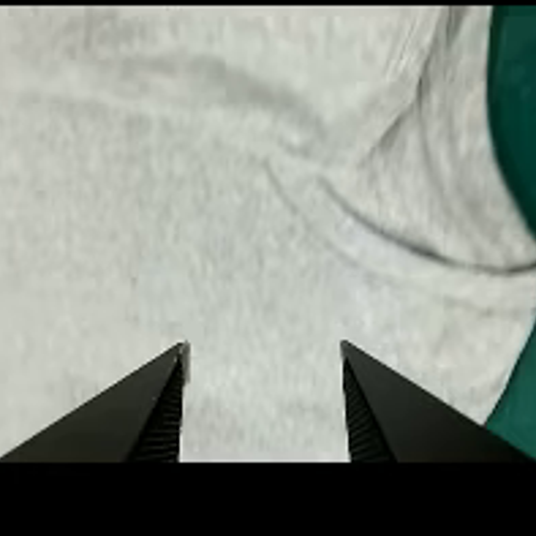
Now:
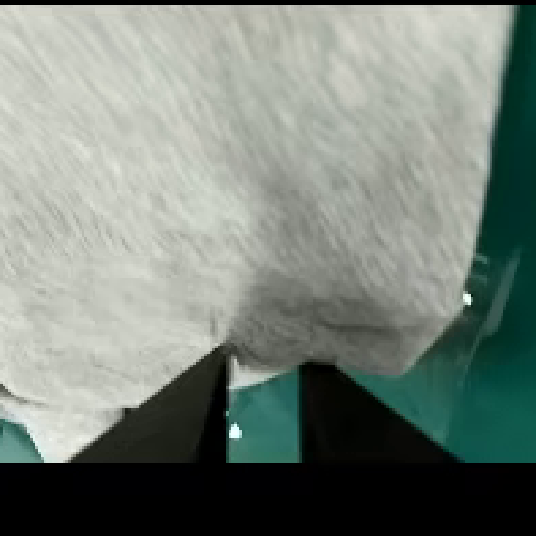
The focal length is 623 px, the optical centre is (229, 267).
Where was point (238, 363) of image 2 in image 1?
moved
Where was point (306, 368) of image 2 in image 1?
on the gripper
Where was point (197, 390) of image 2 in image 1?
on the gripper
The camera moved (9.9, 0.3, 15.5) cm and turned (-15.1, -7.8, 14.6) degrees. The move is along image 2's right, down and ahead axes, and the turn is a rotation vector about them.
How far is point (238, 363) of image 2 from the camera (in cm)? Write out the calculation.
Match in image 1: it moved, so can't triangulate
Depth by eye ≈ 15.5 cm
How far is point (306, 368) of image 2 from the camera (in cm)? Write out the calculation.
Match in image 1: it moves with the camera, so can't triangulate
Depth by eye ≈ 14.7 cm
